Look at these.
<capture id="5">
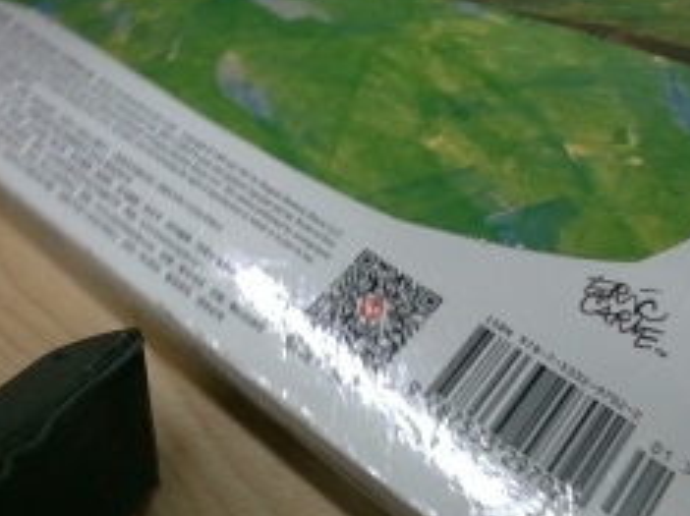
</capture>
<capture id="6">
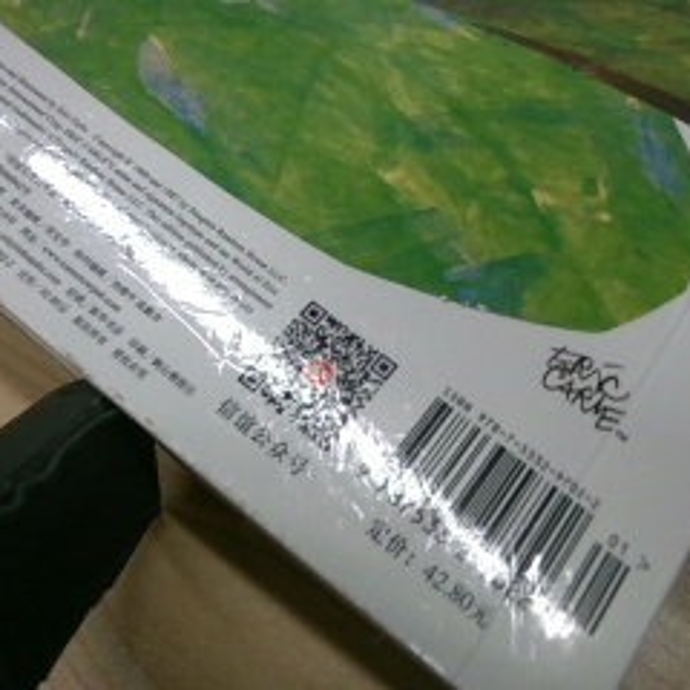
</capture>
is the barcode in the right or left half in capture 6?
right
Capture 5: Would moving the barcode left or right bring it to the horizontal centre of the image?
left
